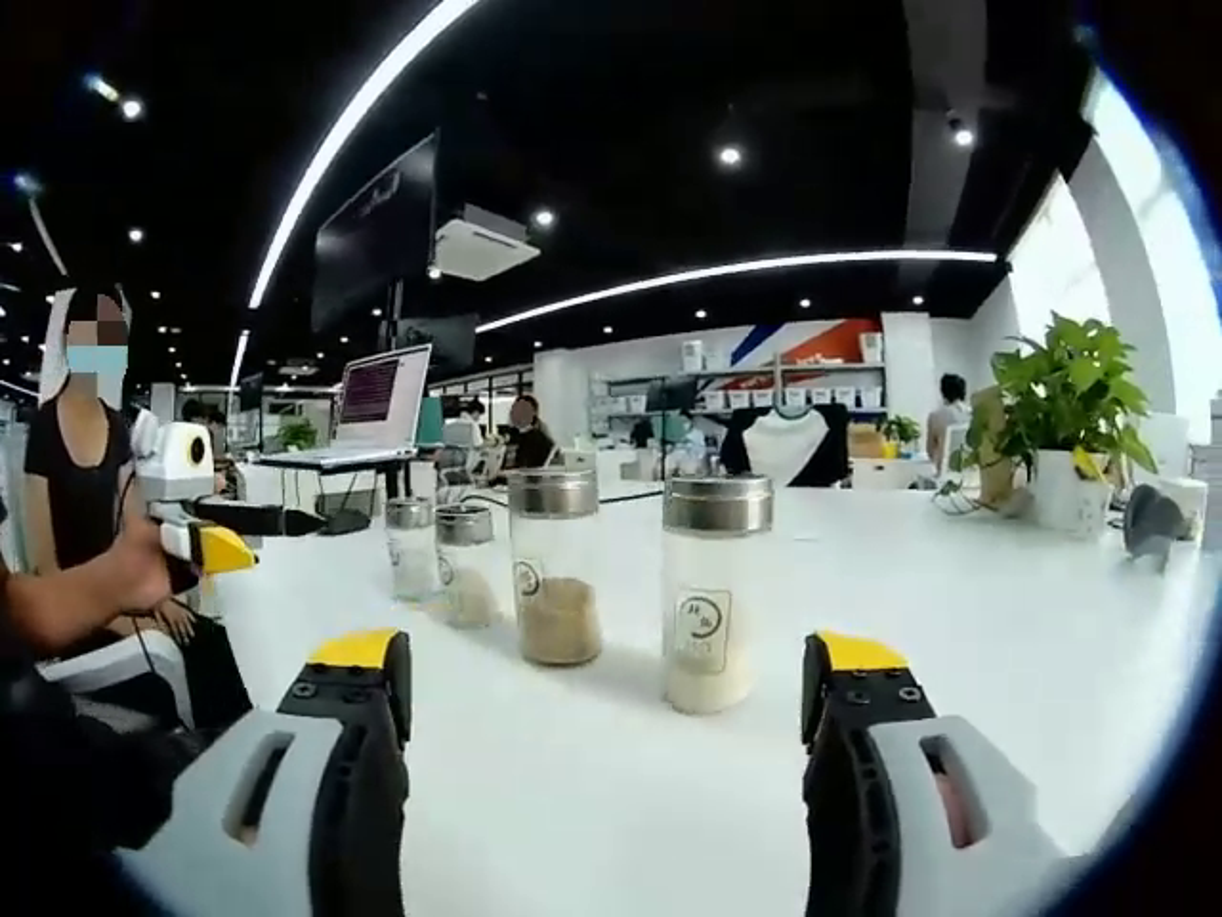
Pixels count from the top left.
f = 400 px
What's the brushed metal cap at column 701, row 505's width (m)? 0.023 m
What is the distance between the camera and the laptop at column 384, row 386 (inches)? 33.3 in
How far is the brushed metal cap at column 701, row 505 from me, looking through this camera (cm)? 16.6 cm
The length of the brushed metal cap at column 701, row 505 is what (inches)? 1.9 in
